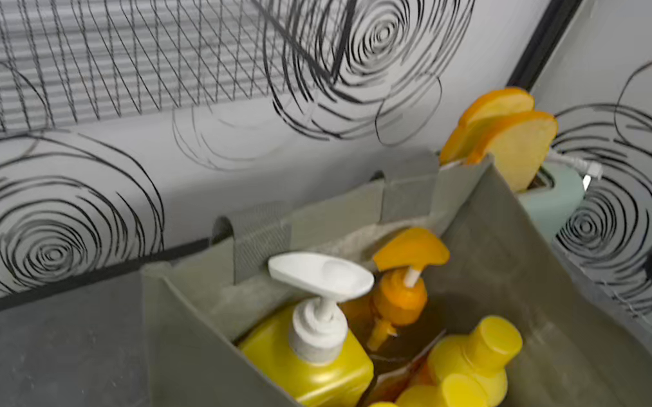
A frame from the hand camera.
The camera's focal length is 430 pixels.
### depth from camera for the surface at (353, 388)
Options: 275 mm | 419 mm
275 mm

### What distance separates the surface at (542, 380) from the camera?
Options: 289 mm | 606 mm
289 mm

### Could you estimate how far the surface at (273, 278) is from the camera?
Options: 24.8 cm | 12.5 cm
24.8 cm

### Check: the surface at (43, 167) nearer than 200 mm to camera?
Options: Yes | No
No

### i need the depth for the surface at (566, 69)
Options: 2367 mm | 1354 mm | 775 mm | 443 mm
775 mm

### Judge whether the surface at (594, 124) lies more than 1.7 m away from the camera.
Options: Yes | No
No

